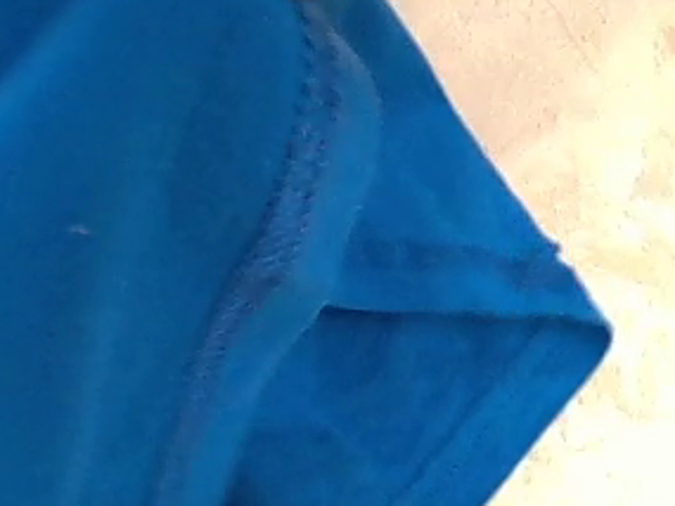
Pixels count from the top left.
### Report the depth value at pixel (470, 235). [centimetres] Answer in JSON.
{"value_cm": 25.9}

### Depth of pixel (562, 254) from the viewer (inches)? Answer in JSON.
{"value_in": 10.4}

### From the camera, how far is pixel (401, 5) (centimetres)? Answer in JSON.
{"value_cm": 29.6}

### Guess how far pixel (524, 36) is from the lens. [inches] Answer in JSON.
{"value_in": 11.6}

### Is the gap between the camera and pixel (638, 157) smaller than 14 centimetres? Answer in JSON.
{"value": false}

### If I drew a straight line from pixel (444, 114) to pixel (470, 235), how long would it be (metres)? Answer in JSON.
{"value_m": 0.040}

